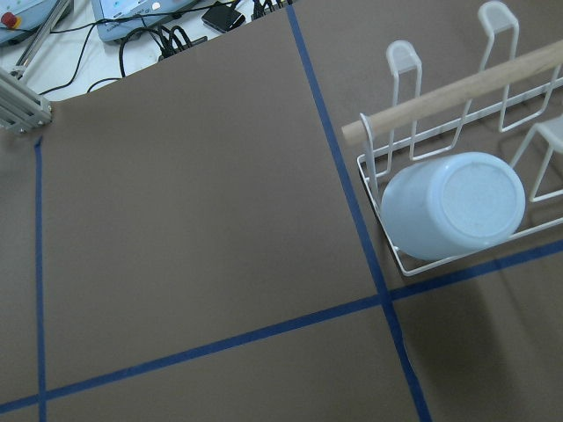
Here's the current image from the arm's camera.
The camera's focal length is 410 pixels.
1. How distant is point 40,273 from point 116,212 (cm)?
Close to 12.5 centimetres.
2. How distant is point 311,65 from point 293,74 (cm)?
Close to 2.5 centimetres.
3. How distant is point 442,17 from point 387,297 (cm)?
Close to 32.8 centimetres.
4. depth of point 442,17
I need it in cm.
Depth: 46.8 centimetres.
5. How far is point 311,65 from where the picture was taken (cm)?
Roughly 49.8 centimetres.
